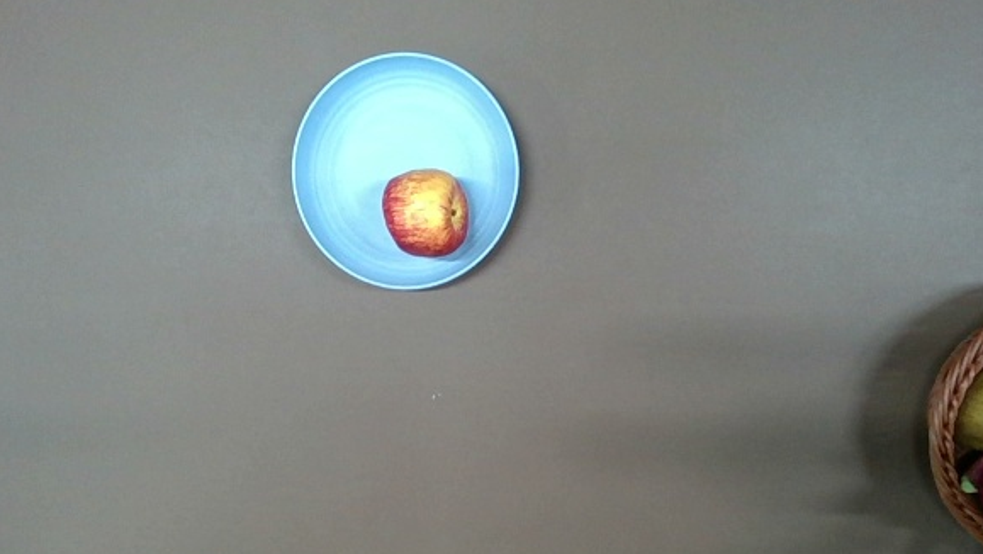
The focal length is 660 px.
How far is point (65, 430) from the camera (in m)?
0.662
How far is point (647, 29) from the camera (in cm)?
55.8
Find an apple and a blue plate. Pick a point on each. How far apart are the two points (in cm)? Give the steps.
Apple: at (425, 203), depth: about 52.6 cm
Blue plate: at (398, 114), depth: about 57.9 cm
Offset in the image plane: about 9.6 cm
Depth offset = 57.9 - 52.6 = 5.3 cm
Straight-line distance = sqrt(offset in the image plane^2 + depth offset^2) = sqrt(9.6^2 + 5.3^2) = 11.0 cm
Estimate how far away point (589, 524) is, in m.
0.637
